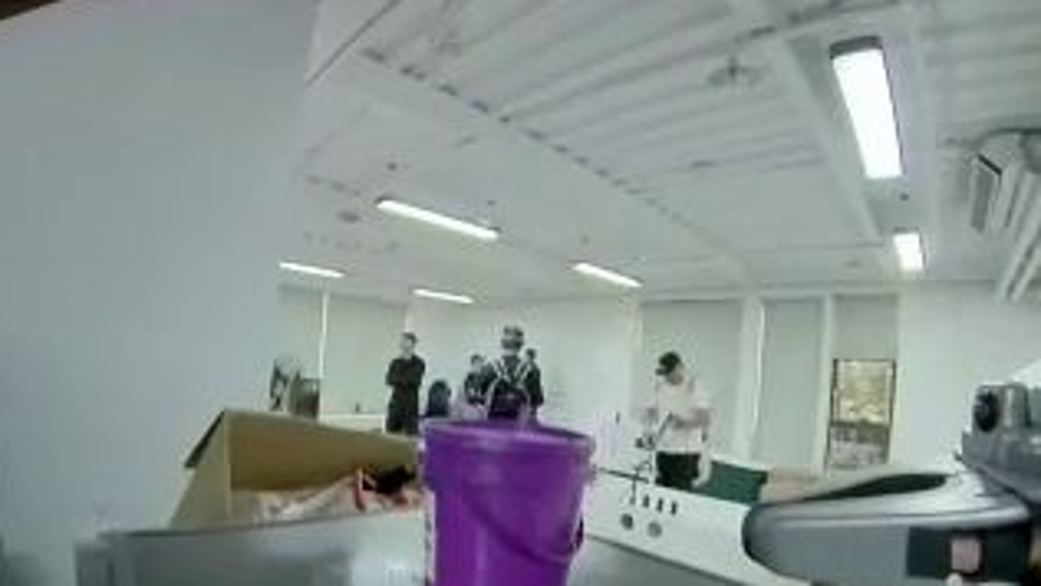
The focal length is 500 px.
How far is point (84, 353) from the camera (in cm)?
115.8
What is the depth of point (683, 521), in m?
3.067
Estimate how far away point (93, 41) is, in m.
1.042
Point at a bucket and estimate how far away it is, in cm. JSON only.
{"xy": [508, 511], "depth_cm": 39.4}
